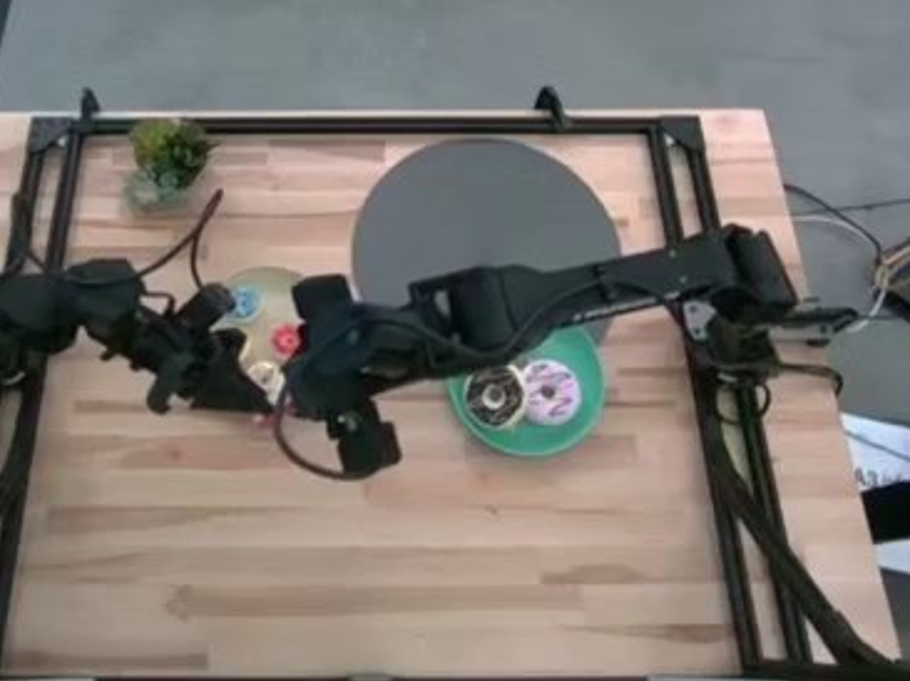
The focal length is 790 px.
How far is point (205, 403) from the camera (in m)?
0.785
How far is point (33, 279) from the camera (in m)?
0.795
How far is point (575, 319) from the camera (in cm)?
63.3
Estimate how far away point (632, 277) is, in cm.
63.1
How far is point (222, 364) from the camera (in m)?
0.783
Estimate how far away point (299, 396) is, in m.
0.676
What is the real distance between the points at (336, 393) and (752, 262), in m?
0.374
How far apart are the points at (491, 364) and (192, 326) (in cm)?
31.1
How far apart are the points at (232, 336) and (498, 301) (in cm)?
34.3
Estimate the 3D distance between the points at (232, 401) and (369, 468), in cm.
16.2
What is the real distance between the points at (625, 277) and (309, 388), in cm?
27.4
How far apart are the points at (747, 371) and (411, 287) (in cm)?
49.2
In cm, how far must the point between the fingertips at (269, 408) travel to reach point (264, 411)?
0.6
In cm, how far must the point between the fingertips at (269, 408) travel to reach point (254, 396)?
2.1
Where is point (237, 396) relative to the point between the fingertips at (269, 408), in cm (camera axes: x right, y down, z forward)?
-3.1, -1.4, -0.8
